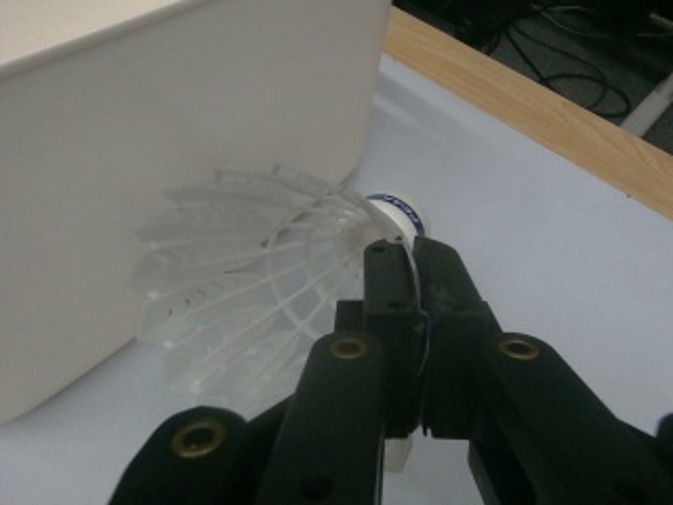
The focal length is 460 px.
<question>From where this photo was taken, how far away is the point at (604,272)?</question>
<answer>The point at (604,272) sits about 25.8 cm away.</answer>
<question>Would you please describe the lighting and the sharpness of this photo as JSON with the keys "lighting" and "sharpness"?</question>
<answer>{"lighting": "dim indoor light", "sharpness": "slightly soft"}</answer>
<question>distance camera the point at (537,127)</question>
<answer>35.9 cm.</answer>
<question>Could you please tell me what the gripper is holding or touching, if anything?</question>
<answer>The gripper is holding a shuttlecock by its skirt.</answer>
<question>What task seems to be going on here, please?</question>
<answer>Picking up or placing a shuttlecock</answer>
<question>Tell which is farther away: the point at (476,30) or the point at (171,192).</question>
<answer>That would be the point at (476,30).</answer>
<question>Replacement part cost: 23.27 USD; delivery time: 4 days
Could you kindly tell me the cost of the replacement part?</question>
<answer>The replacement part costs 23.27 USD.</answer>
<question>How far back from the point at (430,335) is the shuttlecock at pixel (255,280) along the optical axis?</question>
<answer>By about 8.1 cm.</answer>
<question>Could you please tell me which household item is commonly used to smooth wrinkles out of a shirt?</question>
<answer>A clothes iron</answer>
